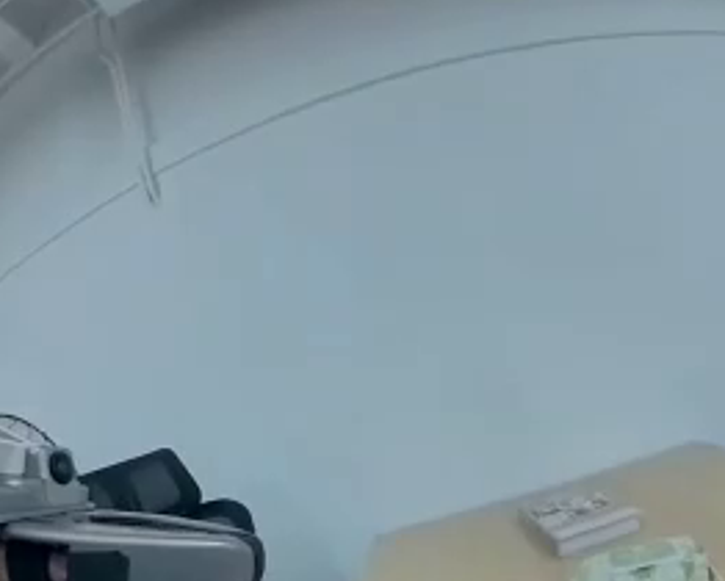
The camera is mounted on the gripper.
| farther item, the point at [222, 496] vs the wipes pack near [643, 579] | The point at [222, 496]. |
| viewer distance to the point at [502, 513] | 93.4 centimetres. |
| point-to-point distance the wipes pack near [643, 579]–the point at [709, 297] | 112.9 centimetres. |
